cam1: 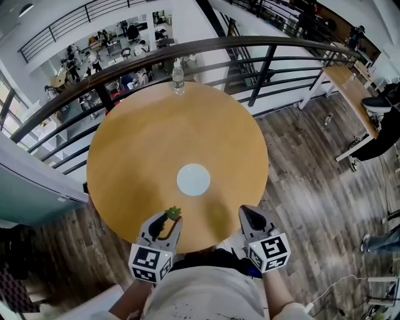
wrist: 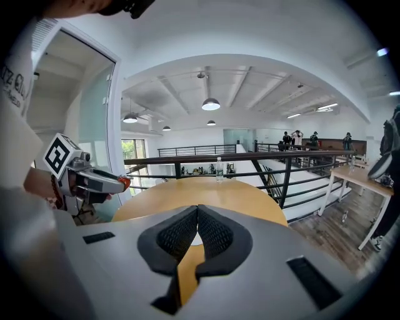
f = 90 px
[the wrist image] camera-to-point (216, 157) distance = 1.0 metres
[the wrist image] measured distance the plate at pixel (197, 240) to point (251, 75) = 4.7 metres
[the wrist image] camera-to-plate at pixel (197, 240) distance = 0.3 metres
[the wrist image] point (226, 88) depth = 3.9 metres
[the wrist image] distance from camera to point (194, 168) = 5.6 metres
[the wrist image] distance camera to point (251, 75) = 2.7 metres
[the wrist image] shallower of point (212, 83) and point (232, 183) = point (232, 183)
